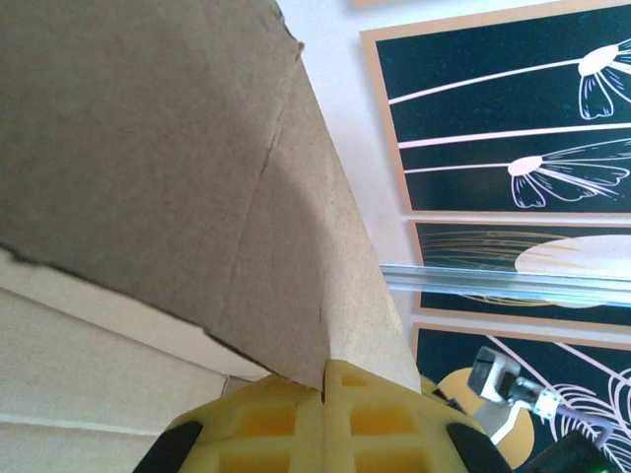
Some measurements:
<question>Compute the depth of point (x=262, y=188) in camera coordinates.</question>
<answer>72 mm</answer>
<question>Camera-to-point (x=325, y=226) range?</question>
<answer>97 mm</answer>
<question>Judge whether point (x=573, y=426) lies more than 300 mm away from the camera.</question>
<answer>yes</answer>
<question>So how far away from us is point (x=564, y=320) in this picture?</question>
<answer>719 mm</answer>
